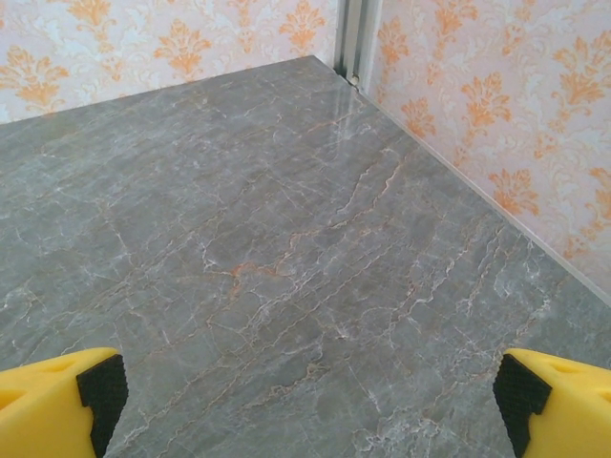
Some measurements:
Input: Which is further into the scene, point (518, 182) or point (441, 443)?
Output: point (518, 182)
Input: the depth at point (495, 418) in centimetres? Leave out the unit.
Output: 19.9
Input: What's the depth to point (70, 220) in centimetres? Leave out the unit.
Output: 27.8
